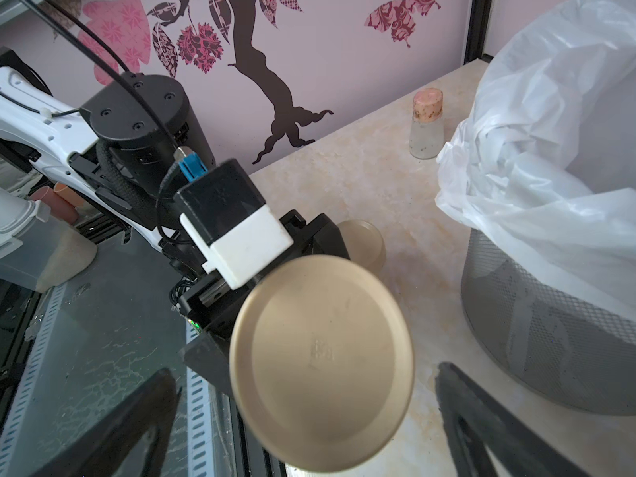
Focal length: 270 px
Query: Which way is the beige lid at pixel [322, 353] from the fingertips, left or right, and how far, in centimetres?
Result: right by 0.6 cm
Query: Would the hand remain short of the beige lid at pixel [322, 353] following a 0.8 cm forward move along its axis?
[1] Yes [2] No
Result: 1
